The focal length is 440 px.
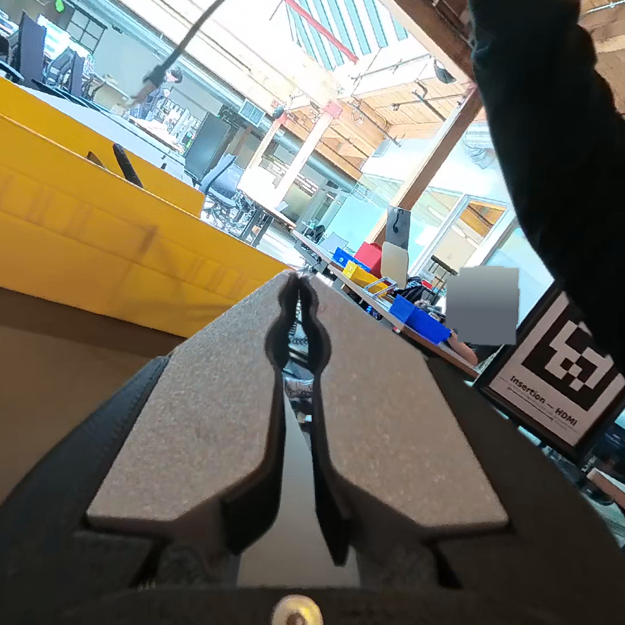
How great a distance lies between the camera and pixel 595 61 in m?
0.385

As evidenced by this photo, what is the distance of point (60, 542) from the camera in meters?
0.060

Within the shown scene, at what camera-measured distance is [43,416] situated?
20.7 cm

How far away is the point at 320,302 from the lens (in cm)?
11.5

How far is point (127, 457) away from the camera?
2.85 inches

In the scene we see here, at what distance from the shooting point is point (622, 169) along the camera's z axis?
0.344 meters

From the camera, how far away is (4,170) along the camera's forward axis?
0.244 m

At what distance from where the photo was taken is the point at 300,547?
0.235m

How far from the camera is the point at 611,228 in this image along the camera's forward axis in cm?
36.0
